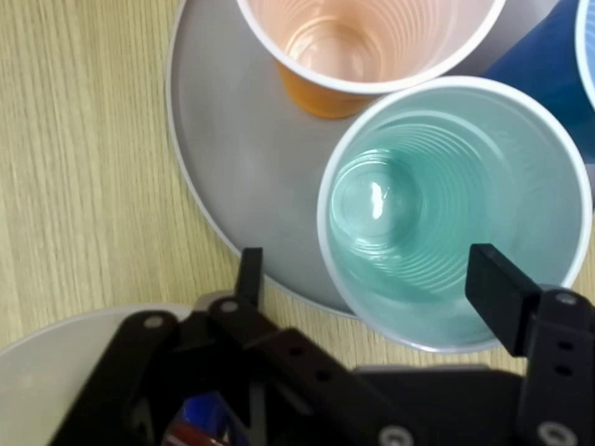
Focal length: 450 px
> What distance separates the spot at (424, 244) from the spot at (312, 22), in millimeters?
~143 millimeters
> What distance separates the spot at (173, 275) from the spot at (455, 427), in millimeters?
~211 millimeters
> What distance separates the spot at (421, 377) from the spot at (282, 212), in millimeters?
~181 millimeters
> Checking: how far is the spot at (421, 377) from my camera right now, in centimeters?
~9.6 centimeters
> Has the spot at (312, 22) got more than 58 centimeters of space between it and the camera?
nope
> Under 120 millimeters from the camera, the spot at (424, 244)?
nope
